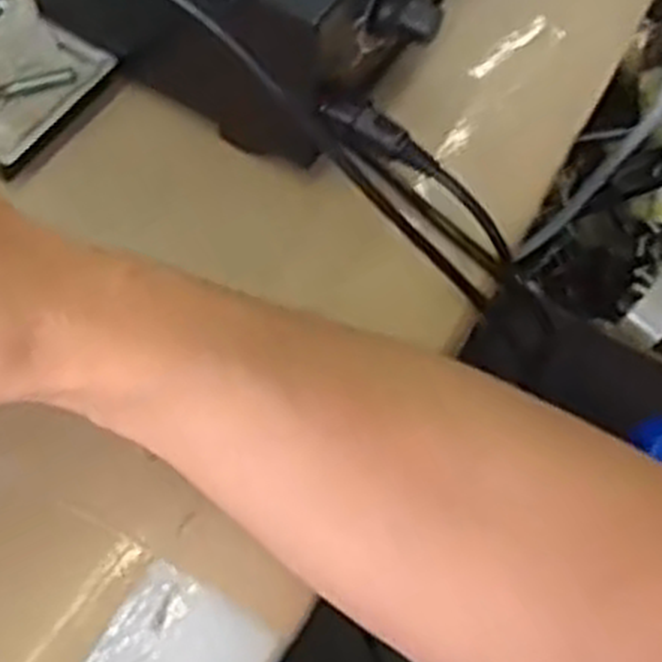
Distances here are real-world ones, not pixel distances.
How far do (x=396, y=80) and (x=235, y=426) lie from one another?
0.211m

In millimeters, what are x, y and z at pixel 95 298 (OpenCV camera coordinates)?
(-66, -9, 279)

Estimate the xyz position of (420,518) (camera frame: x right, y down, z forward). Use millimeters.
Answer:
(25, 54, 306)

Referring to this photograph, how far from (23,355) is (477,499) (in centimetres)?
13.8

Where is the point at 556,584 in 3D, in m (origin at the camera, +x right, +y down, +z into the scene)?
(0.064, 0.073, 0.312)

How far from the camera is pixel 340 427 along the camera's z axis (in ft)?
0.980

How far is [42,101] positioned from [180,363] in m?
0.167

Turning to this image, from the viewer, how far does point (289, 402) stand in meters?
0.293

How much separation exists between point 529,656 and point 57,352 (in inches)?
6.53

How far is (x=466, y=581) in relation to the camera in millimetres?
312

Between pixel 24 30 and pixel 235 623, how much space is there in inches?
10.03

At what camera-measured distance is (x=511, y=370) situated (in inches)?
23.39

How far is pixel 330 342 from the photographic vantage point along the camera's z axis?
31.8cm

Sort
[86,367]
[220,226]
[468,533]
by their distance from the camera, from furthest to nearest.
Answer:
[220,226] → [468,533] → [86,367]

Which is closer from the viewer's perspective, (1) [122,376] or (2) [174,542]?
(1) [122,376]

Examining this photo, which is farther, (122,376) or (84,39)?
(84,39)

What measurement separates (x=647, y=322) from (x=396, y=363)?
1.640 feet

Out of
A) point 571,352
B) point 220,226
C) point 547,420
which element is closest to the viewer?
point 547,420

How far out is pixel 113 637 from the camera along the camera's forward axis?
33.0 cm

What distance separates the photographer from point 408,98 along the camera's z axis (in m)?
0.442

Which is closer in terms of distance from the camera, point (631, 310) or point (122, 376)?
point (122, 376)

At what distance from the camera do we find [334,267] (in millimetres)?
401

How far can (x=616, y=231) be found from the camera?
0.918 metres
